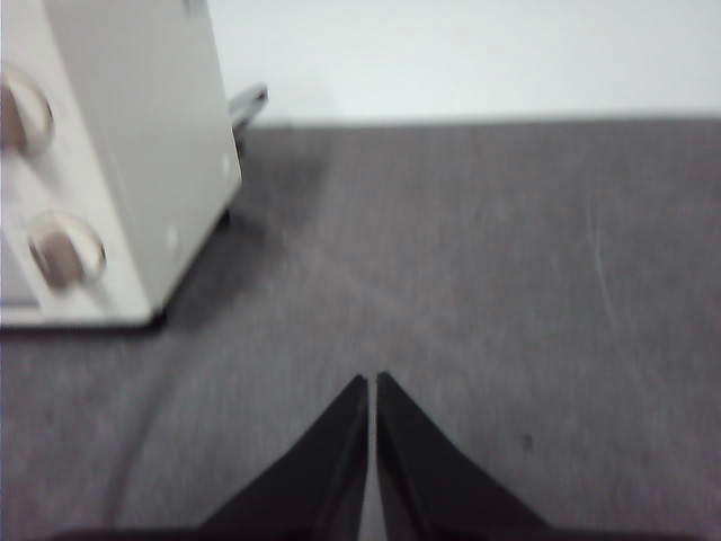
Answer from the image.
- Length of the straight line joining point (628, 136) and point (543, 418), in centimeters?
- 46.6 centimeters.
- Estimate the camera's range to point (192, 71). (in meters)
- 0.349 meters.
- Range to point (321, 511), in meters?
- 0.070 meters.
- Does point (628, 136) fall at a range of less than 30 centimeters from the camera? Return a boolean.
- False
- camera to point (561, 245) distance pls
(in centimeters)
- 40.7 centimeters.
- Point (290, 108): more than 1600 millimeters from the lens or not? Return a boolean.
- False
